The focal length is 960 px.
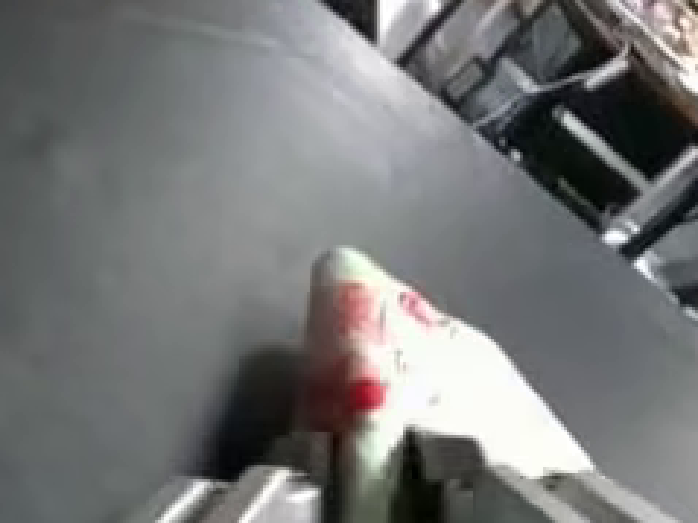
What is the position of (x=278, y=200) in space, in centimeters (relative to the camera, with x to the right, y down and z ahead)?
(-2.6, -2.3, 35.6)

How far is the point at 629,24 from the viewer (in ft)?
8.499

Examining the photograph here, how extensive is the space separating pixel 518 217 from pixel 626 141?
367.4 centimetres

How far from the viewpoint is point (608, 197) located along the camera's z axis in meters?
4.084

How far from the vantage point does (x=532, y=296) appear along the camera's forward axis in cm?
47.4

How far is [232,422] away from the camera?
0.247 m

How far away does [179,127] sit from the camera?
1.118 feet

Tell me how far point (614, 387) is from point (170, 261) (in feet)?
0.888

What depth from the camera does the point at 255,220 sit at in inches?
13.09

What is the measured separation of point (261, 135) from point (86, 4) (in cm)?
8.4

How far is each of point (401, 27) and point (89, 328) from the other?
3205mm

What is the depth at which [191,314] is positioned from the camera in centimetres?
26.7

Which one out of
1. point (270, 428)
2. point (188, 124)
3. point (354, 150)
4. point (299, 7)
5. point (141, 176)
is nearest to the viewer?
point (270, 428)

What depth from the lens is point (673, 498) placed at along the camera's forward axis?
420 millimetres

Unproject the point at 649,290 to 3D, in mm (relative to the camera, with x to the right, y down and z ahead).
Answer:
(197, 18, 633)

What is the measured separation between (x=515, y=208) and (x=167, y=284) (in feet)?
1.064

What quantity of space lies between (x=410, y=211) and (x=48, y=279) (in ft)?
0.753

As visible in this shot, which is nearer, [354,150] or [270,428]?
[270,428]

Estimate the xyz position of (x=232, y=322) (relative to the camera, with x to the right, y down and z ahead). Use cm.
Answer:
(-3.4, 1.7, 27.9)

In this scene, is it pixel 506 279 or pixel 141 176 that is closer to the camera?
pixel 141 176

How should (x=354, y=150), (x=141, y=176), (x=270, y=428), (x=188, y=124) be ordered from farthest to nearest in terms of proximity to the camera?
(x=354, y=150), (x=188, y=124), (x=141, y=176), (x=270, y=428)

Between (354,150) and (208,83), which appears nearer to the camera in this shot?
(208,83)

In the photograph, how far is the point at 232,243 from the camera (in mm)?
310
